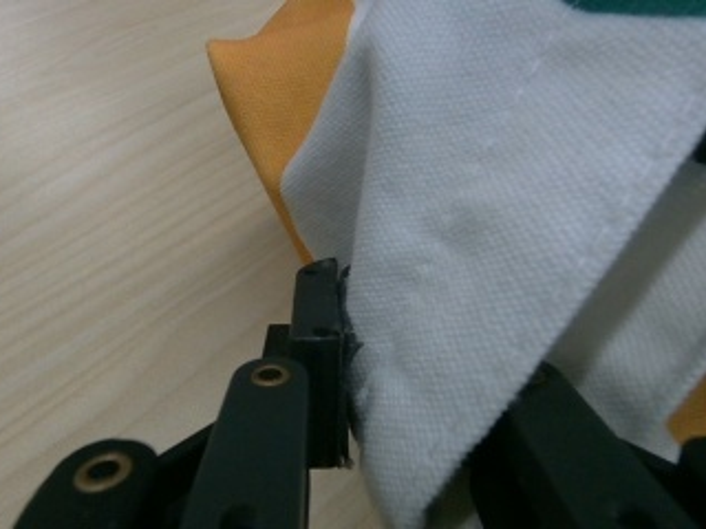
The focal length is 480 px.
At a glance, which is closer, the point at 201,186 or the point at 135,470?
the point at 135,470

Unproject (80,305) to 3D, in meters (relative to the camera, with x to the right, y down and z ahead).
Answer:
(-0.098, 0.015, 0.167)

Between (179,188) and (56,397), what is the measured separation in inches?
3.62

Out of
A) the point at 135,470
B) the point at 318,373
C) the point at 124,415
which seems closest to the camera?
the point at 135,470

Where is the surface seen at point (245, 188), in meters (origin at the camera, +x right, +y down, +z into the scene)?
(-0.045, -0.032, 0.198)

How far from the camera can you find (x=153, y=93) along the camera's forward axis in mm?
229

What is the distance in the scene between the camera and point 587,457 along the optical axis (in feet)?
0.187

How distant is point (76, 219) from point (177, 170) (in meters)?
0.045

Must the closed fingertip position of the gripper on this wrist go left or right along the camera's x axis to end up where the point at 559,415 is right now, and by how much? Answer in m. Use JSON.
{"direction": "right", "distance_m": 0.023}

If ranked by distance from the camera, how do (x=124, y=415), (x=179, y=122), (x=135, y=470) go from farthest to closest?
(x=179, y=122) > (x=124, y=415) > (x=135, y=470)

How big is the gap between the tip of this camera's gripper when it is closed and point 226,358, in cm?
6.8

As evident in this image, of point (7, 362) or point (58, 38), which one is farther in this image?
point (58, 38)

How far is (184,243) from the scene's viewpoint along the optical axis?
182 millimetres

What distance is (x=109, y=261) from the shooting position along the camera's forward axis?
17.7 cm

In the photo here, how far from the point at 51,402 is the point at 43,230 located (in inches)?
2.88

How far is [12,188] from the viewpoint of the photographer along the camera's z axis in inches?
7.69

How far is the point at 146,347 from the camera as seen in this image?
0.159 meters

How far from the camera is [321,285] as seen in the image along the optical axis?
0.095m

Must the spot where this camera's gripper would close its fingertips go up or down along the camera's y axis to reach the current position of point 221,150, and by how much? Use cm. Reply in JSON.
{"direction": "up", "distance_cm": 5.8}

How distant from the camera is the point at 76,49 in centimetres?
24.7

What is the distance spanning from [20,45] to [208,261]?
0.186 meters

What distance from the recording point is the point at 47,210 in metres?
0.190

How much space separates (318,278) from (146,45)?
8.62 inches

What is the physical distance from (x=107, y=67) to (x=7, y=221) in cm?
10.0

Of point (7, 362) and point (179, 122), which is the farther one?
point (179, 122)

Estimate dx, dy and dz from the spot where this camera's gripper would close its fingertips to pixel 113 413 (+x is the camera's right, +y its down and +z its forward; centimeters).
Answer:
(-8.0, 4.0, 3.4)

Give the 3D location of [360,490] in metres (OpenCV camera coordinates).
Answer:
(0.002, 0.063, 0.134)
